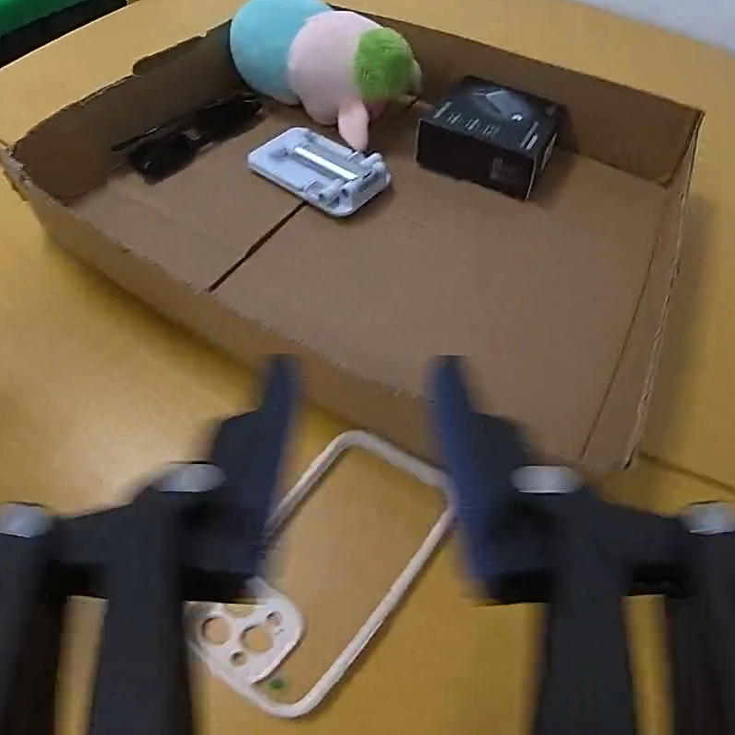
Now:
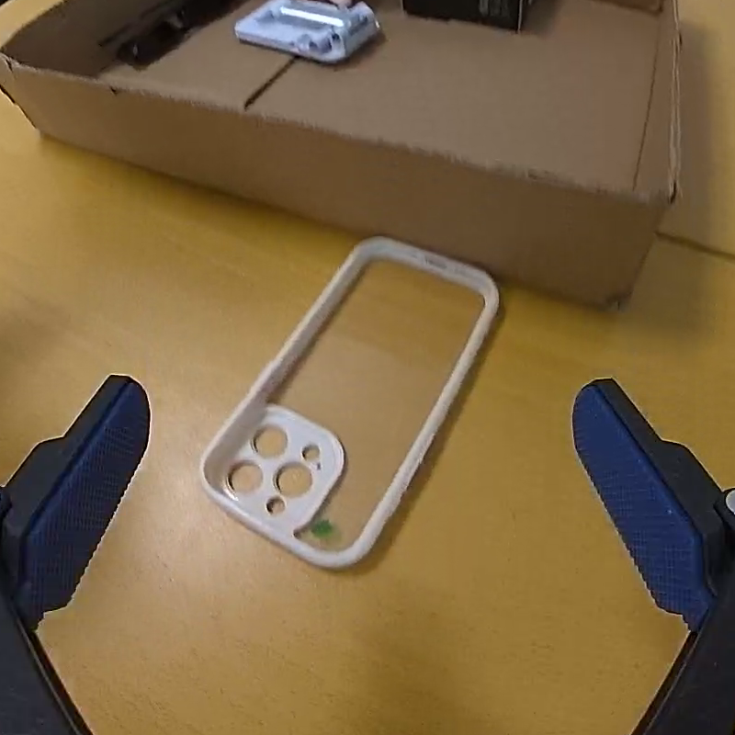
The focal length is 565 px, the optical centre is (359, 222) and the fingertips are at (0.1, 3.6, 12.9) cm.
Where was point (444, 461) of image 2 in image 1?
[389, 641]
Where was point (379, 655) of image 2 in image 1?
out of view
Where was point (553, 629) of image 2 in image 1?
out of view
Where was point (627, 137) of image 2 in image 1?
[603, 354]
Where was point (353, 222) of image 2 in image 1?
[335, 409]
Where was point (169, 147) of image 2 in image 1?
[169, 305]
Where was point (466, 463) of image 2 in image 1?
[408, 644]
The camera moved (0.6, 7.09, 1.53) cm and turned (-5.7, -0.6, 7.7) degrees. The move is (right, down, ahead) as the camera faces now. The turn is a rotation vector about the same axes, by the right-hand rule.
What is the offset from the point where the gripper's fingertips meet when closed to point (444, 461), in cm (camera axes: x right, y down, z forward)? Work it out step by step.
In image 1: (389, 641)
Lens distortion: too large to triangulate
Depth by eye ≈ 20.4 cm
Right of the camera ≈ 3.3 cm
Down from the camera ≈ 9.3 cm
From the fingertips = (right, down, depth) − fingertips = (3.3, 9.3, 20.4) − (0.1, 3.6, 12.9) = (3.2, 5.7, 7.5) cm
If I closed now, would that point be between the fingertips? no
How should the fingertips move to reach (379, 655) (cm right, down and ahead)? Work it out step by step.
In image 1: out of view, so can't triangulate
Depth by eye ≈ 15.2 cm
Right of the camera ≈ 0.7 cm
Down from the camera ≈ 14.9 cm
From the fingertips = (right, down, depth) − fingertips = (0.7, 14.9, 15.2) − (0.1, 3.6, 12.9) = (0.6, 11.3, 2.3) cm
If I closed now, would that point be between the fingertips? no
